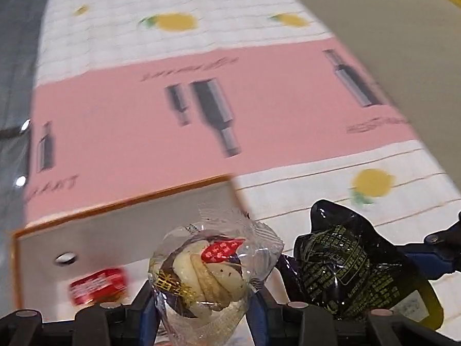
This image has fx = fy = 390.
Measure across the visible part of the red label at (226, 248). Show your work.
True size ~ 1.5 cm
Opposite edges: (201, 257), (241, 244)
Apparent size = sqrt((241 - 201)**2 + (257 - 244)**2) = 42 px
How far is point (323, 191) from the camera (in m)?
0.480
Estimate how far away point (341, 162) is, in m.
0.510
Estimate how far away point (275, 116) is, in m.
0.560
